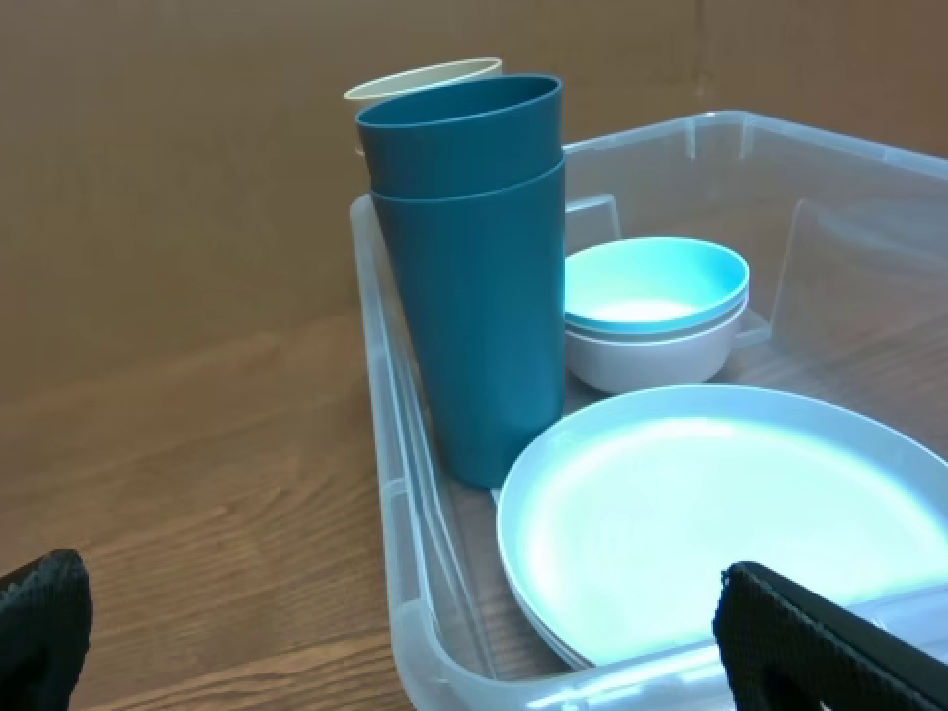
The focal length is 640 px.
**I'd like the distance from the camera to the blue cup at (461, 139).
a) 14 centimetres
b) 24 centimetres**
b)

**Is the small light-blue round bowl at (650, 285) leftwards compared to the claw?
a) Yes
b) No**
b)

**Measure how far the container at (883, 236) is from the gripper's fingertips.
a) 160 centimetres
b) 17 centimetres
c) 36 centimetres
d) 75 centimetres**
c)

**How far does the TCP still need to travel forward to reach the level of the small light-blue round bowl at (650, 285)?
a) 21 centimetres
b) 34 centimetres
c) 56 centimetres
d) 13 centimetres**
b)

**Which side would I find the blue cup at (461, 139) on relative to my fingers, left or right?
a) right
b) left**
a)

**Estimate the vertical offset, in the gripper frame, from the end-effector axis to the blue cup at (461, 139).
a) down by 4 centimetres
b) up by 4 centimetres**
b)

